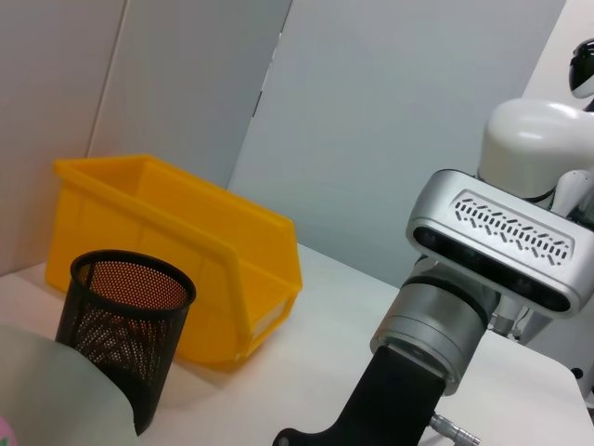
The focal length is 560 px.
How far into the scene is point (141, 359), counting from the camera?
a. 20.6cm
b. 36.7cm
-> b
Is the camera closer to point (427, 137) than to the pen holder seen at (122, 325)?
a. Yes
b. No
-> b
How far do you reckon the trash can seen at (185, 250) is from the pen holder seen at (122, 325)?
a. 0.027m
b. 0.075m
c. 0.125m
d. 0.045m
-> c
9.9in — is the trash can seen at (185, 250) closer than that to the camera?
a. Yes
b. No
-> b
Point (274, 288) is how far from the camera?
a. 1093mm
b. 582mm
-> b
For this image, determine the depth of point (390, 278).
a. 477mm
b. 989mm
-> b
